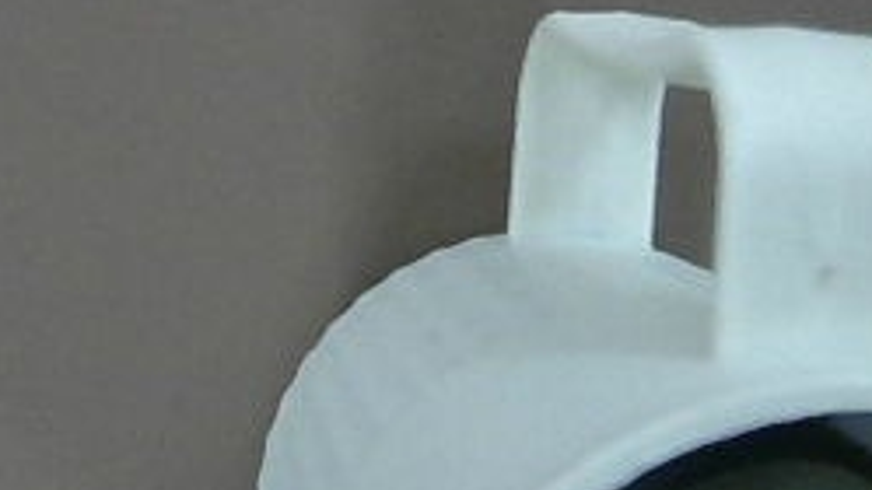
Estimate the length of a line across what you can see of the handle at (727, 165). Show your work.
Physical size: about 2.6 cm
Opposite edges: (714, 318), (739, 29)
Size in pixels = sqrt((739 - 714)^2 + (318 - 29)^2) = 290 px
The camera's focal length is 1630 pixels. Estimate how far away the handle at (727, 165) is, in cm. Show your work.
Depth = focal length * physical size / size in pixels = 1630 * 2.6 / 290 = 14.6 cm
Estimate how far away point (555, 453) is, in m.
0.150
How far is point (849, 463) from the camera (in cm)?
18.2
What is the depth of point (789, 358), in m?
0.139
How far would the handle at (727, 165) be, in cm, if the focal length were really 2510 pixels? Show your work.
Depth = focal length * physical size / size in pixels = 2510 * 2.6 / 290 = 22.5 cm
